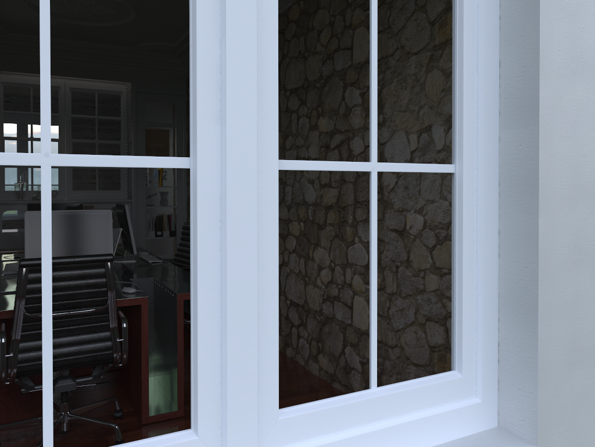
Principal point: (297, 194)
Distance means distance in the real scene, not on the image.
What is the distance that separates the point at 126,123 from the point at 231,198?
6.08 meters

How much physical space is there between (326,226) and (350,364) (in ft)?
3.00

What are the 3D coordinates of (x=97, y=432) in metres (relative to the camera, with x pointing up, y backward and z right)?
(-1.32, -2.85, -1.11)

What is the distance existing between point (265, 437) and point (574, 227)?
1306 millimetres

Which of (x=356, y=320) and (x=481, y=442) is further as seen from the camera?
(x=356, y=320)

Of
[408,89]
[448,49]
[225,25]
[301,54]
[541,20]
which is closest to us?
[225,25]

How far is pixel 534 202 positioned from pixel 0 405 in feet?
10.00

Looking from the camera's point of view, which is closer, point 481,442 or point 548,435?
point 481,442

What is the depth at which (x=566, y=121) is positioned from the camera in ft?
5.83

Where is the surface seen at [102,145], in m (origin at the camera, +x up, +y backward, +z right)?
(0.63, -6.58, -2.50)

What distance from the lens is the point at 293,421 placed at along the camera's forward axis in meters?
1.16

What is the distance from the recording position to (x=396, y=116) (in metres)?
2.89

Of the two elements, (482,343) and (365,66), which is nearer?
(482,343)

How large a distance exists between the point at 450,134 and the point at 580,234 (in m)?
0.86

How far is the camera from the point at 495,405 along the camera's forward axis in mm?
1436

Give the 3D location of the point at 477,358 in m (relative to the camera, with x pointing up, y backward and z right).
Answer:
(-0.45, -1.41, 0.50)

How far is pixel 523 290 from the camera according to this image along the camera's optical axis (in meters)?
1.36

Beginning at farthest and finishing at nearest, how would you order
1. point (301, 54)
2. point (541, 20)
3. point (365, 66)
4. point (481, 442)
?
point (301, 54) → point (365, 66) → point (541, 20) → point (481, 442)

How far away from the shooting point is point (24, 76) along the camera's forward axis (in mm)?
6176

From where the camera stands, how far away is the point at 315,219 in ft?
12.2

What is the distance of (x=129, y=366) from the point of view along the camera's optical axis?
3.27 meters

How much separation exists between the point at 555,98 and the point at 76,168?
5929 mm

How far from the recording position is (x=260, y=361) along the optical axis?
112cm
